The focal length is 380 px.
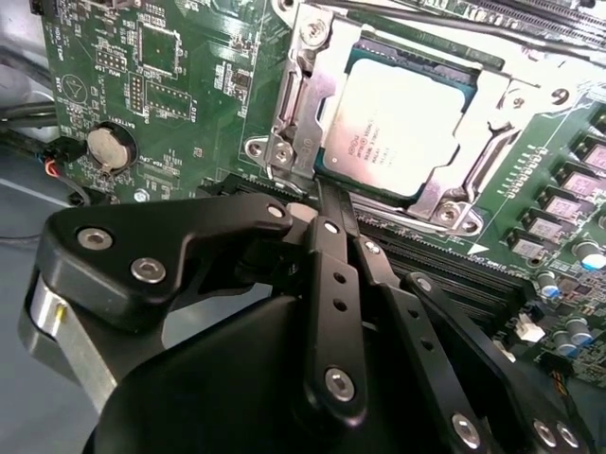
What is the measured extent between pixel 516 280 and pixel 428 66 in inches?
4.00

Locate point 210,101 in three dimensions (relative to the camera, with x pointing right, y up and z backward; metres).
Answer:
(-0.037, 0.049, -0.151)

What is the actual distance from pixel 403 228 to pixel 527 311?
62mm

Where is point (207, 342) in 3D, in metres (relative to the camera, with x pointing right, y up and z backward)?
(-0.018, -0.022, -0.070)

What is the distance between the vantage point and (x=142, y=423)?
5.2 centimetres

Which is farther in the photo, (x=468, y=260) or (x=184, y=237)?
(x=468, y=260)

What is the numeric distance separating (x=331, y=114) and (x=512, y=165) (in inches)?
2.71

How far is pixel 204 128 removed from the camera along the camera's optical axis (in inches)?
6.24

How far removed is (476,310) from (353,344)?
12.3cm

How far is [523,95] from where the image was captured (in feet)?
0.391

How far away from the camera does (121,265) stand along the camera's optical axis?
0.233 ft

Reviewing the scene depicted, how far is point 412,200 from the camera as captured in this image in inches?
5.86

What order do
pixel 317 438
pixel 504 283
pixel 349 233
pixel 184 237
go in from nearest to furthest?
pixel 317 438
pixel 184 237
pixel 349 233
pixel 504 283

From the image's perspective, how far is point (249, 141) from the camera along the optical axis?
15.6cm

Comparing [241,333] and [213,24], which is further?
[213,24]

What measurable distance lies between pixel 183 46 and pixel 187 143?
4.0 cm

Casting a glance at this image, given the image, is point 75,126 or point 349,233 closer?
point 349,233

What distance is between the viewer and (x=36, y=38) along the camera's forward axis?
0.170 meters

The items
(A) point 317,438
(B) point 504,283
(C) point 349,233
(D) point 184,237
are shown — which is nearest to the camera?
(A) point 317,438

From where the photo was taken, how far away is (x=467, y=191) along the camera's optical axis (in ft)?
0.465

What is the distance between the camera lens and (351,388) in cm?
6.5

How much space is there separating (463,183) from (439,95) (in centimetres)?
3.6

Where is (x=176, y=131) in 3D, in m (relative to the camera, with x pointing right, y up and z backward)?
(-0.054, 0.040, -0.163)
